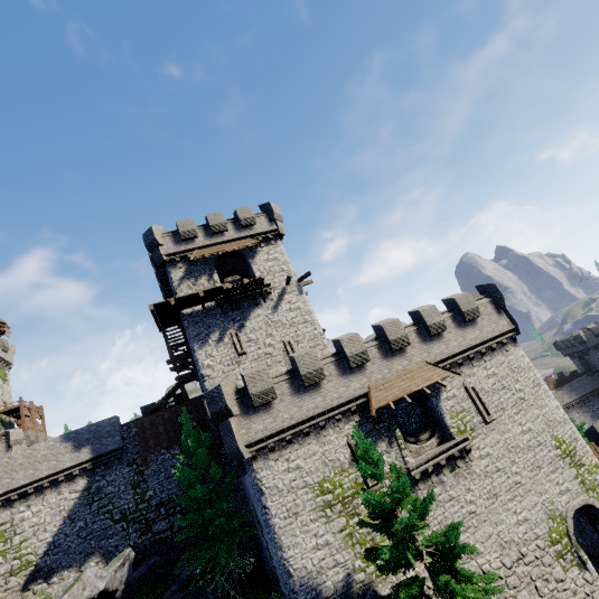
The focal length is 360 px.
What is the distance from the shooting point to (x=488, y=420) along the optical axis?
21.6m

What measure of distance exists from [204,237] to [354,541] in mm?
23425

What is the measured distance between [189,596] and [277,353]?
16072 mm

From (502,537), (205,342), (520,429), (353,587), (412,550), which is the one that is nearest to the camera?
(412,550)

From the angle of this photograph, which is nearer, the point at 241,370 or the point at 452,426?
the point at 452,426

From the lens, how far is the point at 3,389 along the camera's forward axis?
52.4 meters

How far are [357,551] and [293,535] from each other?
3.22 meters

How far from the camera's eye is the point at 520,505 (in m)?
19.8

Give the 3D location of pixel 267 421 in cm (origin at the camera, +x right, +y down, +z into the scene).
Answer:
(-172, 647, 1909)

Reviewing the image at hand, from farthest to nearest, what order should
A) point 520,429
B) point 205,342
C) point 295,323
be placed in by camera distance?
1. point 295,323
2. point 205,342
3. point 520,429

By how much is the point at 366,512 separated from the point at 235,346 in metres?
13.7

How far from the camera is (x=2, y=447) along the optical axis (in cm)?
4385

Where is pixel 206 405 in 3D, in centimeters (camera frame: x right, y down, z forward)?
(-541, 620, 2103)

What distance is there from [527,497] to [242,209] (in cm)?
2825

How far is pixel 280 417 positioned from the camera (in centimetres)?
1931

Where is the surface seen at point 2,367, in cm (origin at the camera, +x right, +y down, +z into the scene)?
(-4396, 1013, 5387)

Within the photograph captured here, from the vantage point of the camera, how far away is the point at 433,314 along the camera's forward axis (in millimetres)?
23377

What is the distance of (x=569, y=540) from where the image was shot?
19398mm

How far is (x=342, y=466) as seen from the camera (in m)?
19.1

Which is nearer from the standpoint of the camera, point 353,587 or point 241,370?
point 353,587

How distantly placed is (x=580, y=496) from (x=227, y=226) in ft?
99.1

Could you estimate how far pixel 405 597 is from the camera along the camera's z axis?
46.4ft

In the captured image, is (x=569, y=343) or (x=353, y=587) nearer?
(x=353, y=587)
